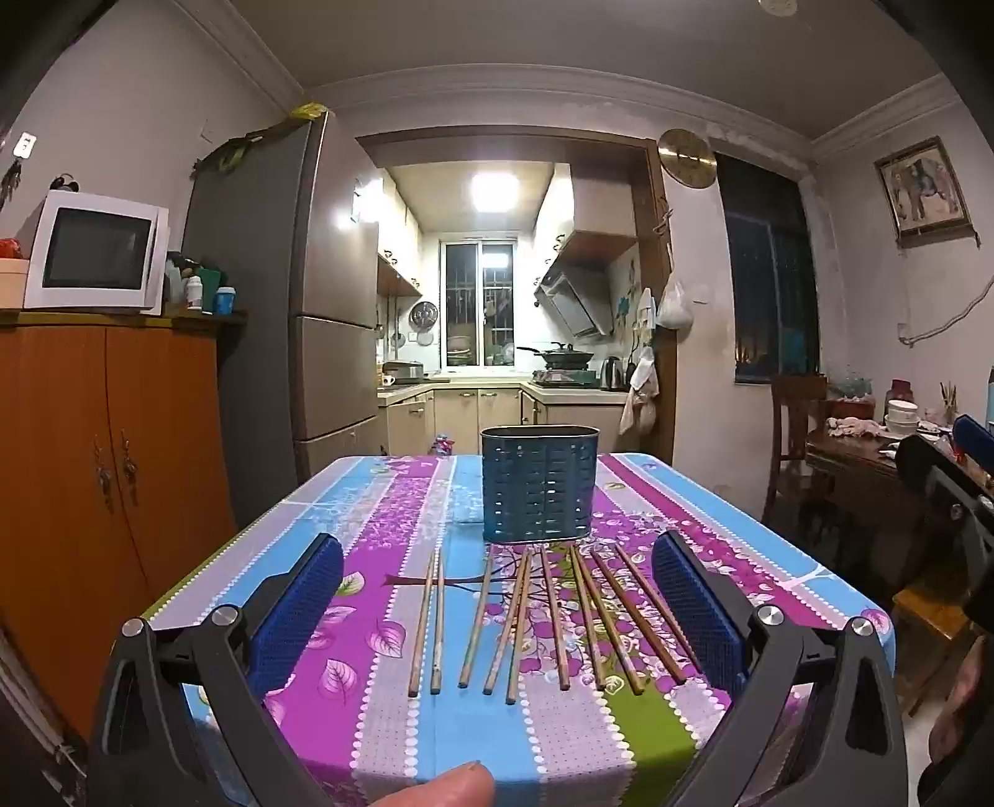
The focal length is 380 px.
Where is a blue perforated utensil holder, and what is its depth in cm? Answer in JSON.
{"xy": [540, 472], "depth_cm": 46.0}
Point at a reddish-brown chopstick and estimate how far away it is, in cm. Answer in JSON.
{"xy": [637, 573], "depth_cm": 37.8}
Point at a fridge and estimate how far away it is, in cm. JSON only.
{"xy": [278, 222], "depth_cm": 88.6}
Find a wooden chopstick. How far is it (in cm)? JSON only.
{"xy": [640, 620], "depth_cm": 29.8}
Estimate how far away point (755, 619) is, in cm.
6.1
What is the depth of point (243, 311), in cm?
92.1
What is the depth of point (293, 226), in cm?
88.4
